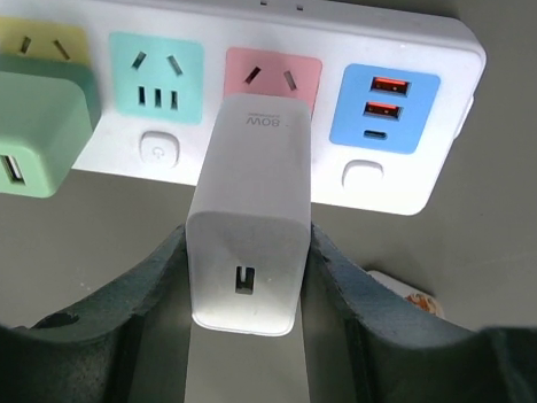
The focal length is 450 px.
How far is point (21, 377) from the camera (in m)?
0.041
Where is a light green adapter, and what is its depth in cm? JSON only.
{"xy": [9, 130], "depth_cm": 13.1}
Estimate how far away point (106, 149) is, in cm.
18.7
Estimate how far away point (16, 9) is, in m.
0.152
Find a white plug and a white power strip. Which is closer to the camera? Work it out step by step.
White plug: at (249, 222), depth ≈ 10.8 cm
White power strip: at (381, 167), depth ≈ 18.1 cm
Compare the depths: 10.8 < 18.1
Closer: white plug
